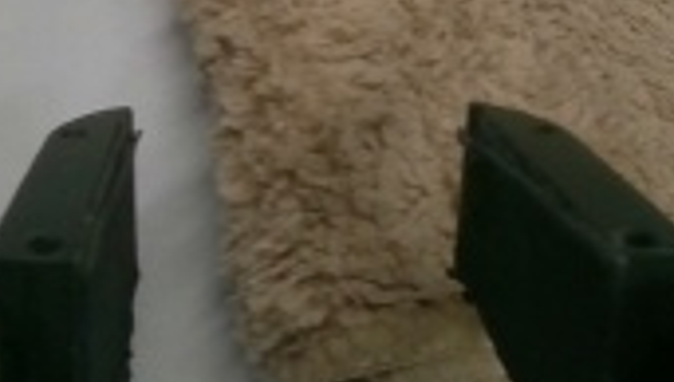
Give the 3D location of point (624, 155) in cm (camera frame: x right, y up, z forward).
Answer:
(4.4, 0.6, 14.3)

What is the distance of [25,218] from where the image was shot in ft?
0.241

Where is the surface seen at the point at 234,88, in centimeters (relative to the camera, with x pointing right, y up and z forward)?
(-1.5, 1.5, 12.5)

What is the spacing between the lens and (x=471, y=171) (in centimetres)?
9.9

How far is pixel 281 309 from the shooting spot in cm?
11.4

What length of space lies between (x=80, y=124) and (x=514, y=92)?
2.91 inches

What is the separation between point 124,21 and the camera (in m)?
0.139

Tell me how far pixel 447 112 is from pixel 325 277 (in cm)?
3.4

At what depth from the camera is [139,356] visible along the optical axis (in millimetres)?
120

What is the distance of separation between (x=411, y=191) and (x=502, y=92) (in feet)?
0.085

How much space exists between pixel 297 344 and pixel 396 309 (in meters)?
0.014

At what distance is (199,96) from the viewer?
13.9 centimetres

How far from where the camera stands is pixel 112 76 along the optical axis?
0.441ft

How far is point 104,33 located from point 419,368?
7.2 centimetres

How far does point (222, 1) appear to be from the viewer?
0.131 m

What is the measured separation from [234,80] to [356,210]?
26 mm

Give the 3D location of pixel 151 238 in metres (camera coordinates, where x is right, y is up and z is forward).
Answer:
(-0.028, -0.007, 0.127)

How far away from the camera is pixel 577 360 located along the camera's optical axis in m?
0.080
